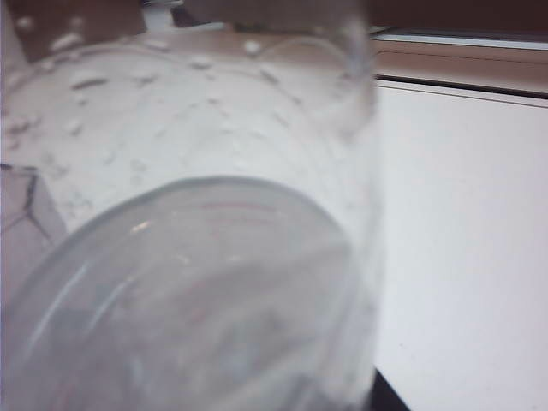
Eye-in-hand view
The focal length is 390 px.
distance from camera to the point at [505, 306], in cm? roughly 19.8 cm
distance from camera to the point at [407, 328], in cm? roughly 19.5 cm
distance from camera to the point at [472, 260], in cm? roughly 22.4 cm
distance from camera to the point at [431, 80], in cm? roughly 43.8 cm
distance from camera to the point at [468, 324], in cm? roughly 19.2 cm
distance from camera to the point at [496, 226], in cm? roughly 24.3 cm
